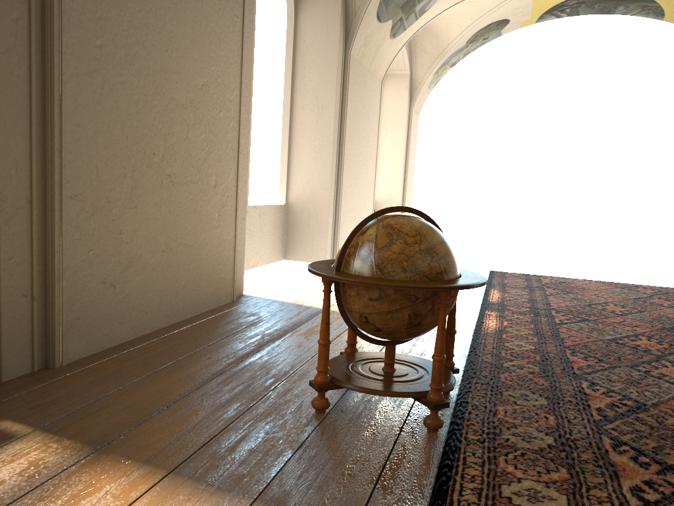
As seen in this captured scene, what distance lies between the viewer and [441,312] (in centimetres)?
373

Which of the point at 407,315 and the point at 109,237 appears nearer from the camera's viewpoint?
the point at 407,315

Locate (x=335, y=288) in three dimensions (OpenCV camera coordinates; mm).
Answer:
(-11, 165, 3974)

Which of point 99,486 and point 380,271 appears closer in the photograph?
point 99,486

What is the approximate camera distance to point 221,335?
231 inches

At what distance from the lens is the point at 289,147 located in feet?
38.3

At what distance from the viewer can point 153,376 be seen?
4.55 meters

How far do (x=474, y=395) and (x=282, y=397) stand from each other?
147 cm

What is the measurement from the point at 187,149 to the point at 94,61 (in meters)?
1.57

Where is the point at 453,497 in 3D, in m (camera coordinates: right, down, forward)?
(0.59, 1.18, 2.95)

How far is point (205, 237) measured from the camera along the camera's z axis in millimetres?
6731

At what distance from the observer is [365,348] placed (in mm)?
5727

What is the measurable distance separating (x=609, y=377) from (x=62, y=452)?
4387 mm

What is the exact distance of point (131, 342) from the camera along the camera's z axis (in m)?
5.43

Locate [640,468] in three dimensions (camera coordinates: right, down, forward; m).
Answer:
(1.78, 1.19, 3.42)

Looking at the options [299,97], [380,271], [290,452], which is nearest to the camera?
[290,452]

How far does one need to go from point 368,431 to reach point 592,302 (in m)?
6.45

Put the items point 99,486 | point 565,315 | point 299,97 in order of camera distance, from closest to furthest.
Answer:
point 99,486 → point 565,315 → point 299,97

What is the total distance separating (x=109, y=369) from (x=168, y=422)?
3.97 ft

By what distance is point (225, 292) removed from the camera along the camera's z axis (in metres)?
7.35

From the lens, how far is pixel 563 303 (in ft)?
28.7

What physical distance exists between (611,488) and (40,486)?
117 inches
